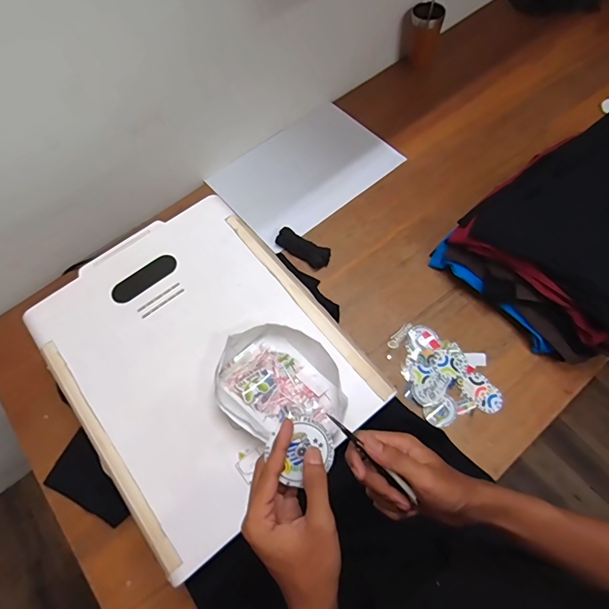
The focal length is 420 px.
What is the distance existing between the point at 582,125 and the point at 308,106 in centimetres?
70.4

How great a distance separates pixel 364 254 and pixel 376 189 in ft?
0.58

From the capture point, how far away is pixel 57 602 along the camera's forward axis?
134.7 cm

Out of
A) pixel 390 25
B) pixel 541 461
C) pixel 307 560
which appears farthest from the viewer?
pixel 541 461

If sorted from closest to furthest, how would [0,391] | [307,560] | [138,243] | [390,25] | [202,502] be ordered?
[307,560]
[202,502]
[138,243]
[0,391]
[390,25]

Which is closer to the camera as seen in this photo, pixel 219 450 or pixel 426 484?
pixel 426 484

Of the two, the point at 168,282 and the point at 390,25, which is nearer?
the point at 168,282

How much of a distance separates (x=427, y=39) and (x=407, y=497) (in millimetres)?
1155

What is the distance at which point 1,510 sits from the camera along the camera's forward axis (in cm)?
146.3

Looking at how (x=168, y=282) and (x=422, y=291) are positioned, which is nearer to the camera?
(x=168, y=282)

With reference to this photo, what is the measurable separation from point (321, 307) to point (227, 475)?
0.983 ft

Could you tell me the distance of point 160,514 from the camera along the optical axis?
576 mm

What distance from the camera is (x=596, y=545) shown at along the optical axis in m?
0.39

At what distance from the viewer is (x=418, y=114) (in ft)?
4.04

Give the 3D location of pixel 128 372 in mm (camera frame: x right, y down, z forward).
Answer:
(-277, 107, 658)

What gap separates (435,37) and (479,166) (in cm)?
38.3

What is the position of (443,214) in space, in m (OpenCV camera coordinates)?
(0.322, -0.210, 0.969)

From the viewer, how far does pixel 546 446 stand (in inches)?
58.39

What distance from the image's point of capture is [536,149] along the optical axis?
106.4 cm

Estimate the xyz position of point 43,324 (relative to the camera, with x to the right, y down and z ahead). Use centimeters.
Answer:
(-43.5, 3.3, 69.7)

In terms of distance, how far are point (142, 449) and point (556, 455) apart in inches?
56.83

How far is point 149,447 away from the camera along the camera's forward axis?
0.61 metres

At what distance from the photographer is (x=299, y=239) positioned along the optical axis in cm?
93.2
